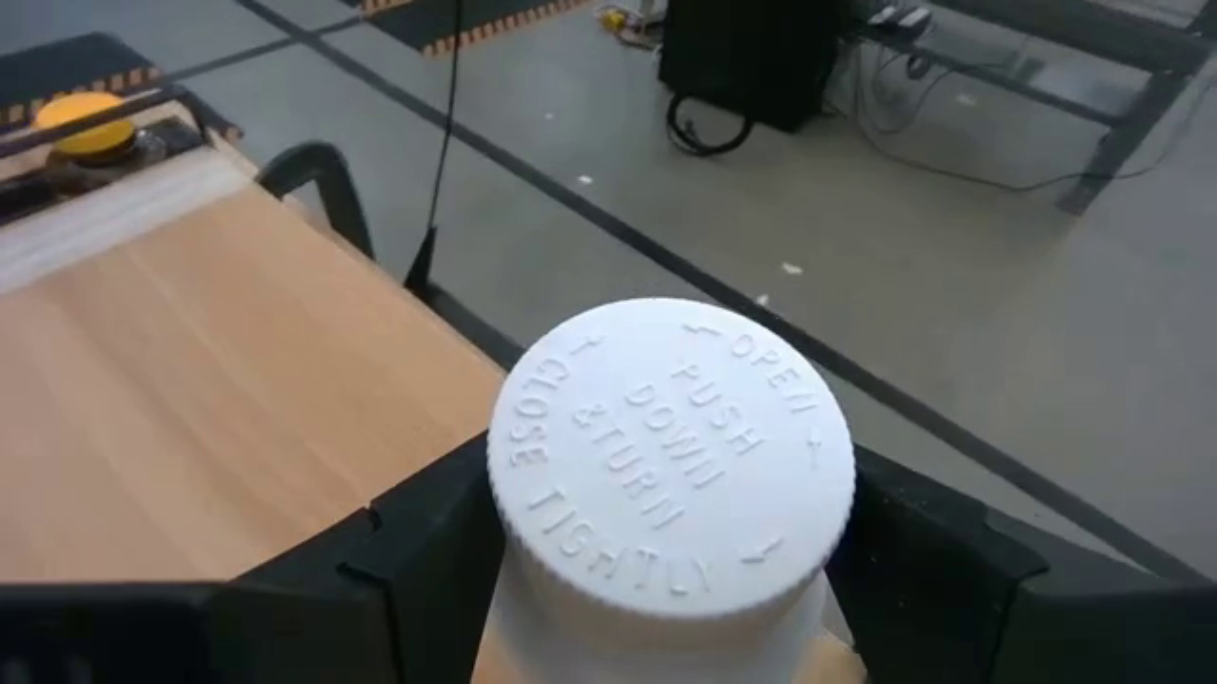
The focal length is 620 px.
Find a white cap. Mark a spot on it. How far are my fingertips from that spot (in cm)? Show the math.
Where the fingertips would meet: at (664, 450), depth ≈ 10.9 cm
White cap: at (674, 449), depth ≈ 8.9 cm
Ahead = object depth − fingertip depth = 8.9 − 10.9 = -2.0 cm
Right of the fingertips ≈ -0.1 cm
Down from the fingertips ≈ -0.3 cm
Distance = √(ahead² + right² + down²) = √((-2.0)² + (-0.1)² + (-0.3)²) = 2.0 cm
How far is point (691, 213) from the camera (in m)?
2.02
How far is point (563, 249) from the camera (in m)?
1.87
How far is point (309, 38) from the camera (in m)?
2.64
